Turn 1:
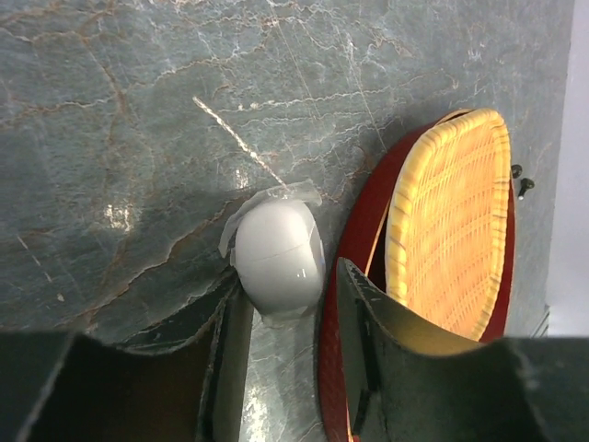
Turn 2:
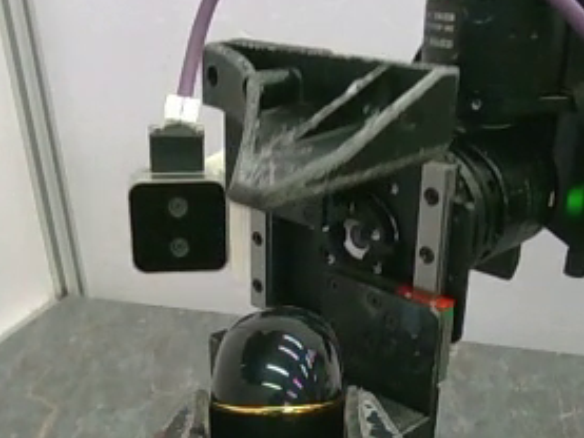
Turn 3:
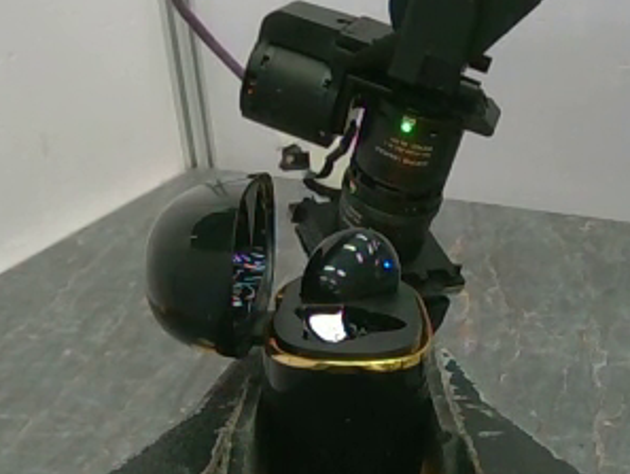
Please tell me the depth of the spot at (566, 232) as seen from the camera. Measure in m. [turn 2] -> 0.355 m.
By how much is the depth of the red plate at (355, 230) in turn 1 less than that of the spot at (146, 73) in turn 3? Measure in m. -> 0.765 m.
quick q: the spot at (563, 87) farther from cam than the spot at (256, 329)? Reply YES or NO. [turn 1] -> YES.
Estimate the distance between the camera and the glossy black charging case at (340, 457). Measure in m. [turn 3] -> 0.108 m.
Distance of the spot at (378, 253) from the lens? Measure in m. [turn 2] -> 0.297 m.
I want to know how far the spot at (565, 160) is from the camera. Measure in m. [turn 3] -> 0.813 m.
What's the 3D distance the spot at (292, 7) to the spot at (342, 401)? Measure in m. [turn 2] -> 0.710 m.
